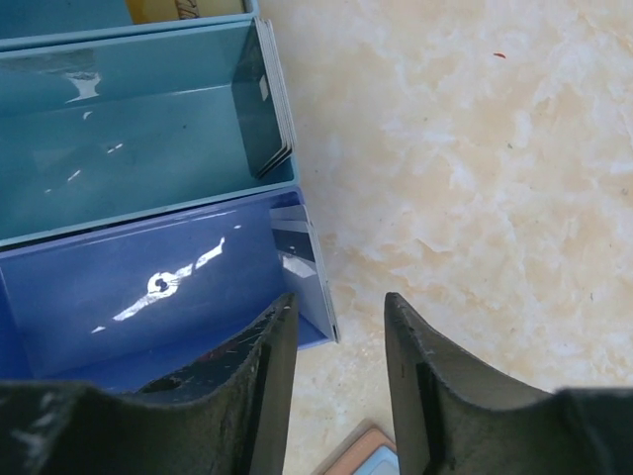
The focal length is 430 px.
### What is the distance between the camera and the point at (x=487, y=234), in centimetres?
28.5

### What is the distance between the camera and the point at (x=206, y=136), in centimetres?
25.6

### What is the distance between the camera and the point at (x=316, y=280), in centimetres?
19.3

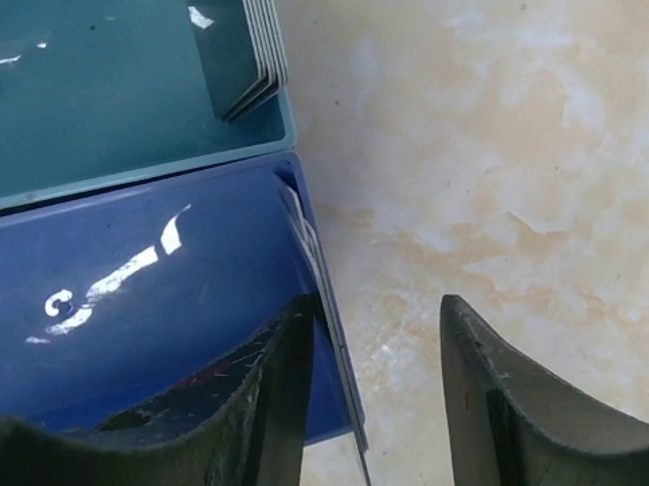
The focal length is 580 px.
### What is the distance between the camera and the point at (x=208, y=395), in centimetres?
8.5

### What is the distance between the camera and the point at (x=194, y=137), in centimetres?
20.1

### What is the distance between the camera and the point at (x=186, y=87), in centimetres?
19.9

